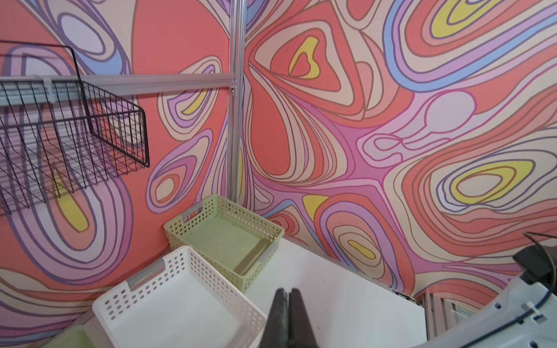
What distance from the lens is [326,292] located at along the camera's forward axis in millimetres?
615

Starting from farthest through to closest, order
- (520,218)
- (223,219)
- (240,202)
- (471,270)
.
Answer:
(240,202) → (223,219) → (471,270) → (520,218)

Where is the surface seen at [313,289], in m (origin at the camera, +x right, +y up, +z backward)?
(0.100, -0.306, -0.618)

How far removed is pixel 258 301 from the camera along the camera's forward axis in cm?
57.1

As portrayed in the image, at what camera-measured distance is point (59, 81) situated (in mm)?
344

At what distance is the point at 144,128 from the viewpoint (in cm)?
32.7

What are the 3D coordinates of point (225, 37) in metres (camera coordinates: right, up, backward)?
(-0.151, 0.366, -0.647)

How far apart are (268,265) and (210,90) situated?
0.517 meters

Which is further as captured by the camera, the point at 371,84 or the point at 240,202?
the point at 240,202

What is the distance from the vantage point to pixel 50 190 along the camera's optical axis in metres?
0.417

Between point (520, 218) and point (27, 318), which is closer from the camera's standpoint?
point (27, 318)

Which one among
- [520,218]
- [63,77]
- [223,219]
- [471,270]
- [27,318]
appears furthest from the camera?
[223,219]

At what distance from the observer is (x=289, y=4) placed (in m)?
0.577

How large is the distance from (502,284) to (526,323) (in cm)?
51.0

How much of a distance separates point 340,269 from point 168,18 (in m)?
0.770

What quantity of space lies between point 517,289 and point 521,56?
424 mm

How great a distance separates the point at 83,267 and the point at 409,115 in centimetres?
81.2

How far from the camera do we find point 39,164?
0.393 meters

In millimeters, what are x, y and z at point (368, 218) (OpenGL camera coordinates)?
(277, -127, -665)

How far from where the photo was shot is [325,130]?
63.8cm

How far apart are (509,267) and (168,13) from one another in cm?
99.0

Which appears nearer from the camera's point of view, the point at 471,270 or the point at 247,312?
the point at 247,312

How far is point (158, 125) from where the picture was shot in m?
0.561
